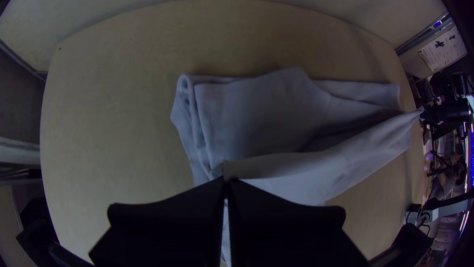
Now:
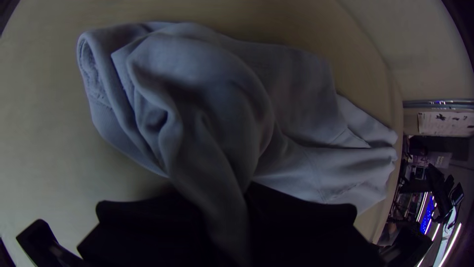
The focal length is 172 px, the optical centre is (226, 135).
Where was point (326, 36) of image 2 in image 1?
[251, 46]
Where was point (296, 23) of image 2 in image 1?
[218, 55]
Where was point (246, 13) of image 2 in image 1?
[179, 72]
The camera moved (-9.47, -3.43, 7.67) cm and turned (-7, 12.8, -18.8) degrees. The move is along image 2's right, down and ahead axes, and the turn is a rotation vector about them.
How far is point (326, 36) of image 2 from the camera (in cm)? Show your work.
Same point in image 1: (251, 46)
Lens distortion: too large to triangulate
Depth ≈ 17.0 cm
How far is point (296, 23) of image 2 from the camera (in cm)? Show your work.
Same point in image 1: (218, 55)
Lens distortion: too large to triangulate
Depth ≈ 14.7 cm
